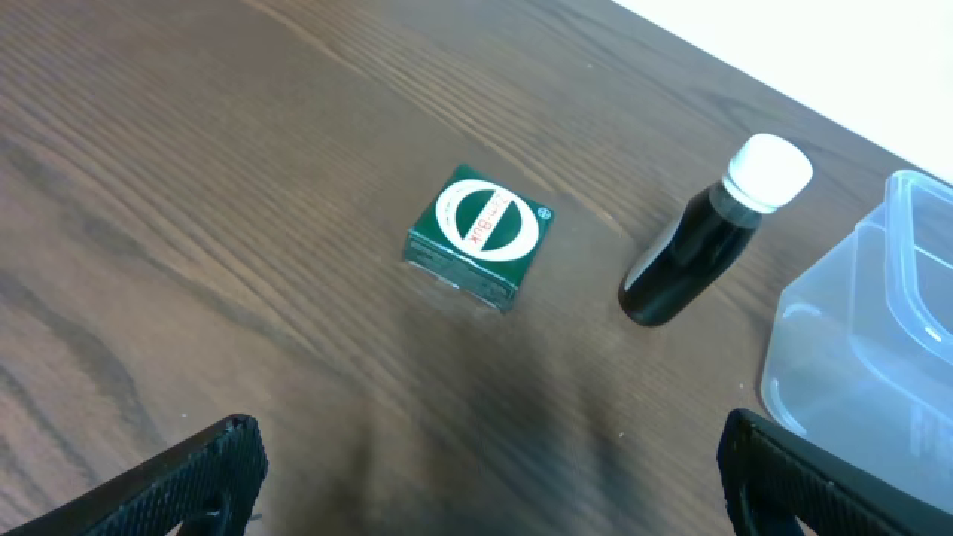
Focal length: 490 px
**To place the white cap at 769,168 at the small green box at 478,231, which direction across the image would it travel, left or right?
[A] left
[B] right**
[A] left

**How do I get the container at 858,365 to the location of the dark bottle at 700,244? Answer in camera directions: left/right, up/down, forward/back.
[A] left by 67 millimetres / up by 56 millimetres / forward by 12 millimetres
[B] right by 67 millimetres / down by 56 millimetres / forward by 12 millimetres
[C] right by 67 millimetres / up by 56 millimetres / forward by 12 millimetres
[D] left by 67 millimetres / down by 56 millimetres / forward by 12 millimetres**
[A] left by 67 millimetres / up by 56 millimetres / forward by 12 millimetres

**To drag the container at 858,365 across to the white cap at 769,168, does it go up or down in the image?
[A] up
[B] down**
[A] up

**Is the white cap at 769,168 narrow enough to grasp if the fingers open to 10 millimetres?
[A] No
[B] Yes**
[A] No

